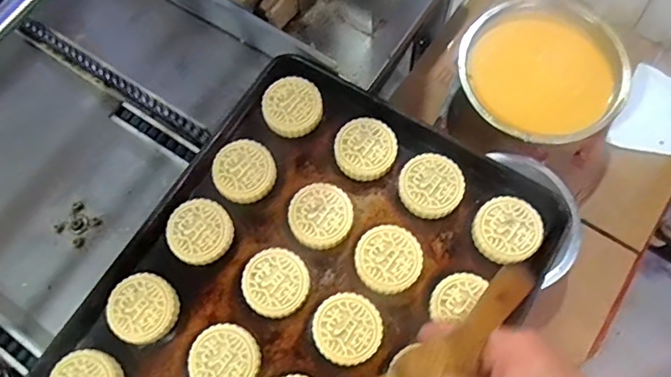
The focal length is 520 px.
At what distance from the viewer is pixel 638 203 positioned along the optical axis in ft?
2.438

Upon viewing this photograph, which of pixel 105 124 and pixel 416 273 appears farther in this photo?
pixel 105 124

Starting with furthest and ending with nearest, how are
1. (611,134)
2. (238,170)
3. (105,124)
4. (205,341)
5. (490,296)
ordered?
(611,134) > (105,124) > (238,170) > (205,341) > (490,296)

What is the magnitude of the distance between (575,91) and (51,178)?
0.719m

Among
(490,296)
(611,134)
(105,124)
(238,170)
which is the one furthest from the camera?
(611,134)

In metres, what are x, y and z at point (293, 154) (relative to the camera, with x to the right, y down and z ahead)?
(-0.052, -0.041, 0.632)

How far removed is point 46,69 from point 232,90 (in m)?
0.273

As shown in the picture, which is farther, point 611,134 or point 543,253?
point 611,134

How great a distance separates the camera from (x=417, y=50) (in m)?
0.862

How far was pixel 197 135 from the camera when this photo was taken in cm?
64.7

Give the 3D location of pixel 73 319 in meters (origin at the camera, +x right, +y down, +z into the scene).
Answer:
(-0.281, 0.141, 0.553)

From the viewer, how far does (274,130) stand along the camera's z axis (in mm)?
627

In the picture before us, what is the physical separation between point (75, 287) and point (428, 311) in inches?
16.29

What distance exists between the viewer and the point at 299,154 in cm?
63.2

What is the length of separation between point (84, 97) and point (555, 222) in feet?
2.082

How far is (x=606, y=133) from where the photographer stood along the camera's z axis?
77.7 centimetres

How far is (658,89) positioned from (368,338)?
604mm

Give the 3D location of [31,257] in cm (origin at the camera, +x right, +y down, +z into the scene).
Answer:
(-36.6, 8.3, 62.1)

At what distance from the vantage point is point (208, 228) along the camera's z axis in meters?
0.575

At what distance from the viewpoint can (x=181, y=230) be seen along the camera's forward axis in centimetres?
57.6

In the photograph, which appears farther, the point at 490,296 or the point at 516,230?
the point at 516,230

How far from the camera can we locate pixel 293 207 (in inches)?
22.82

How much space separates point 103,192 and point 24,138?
0.524 feet
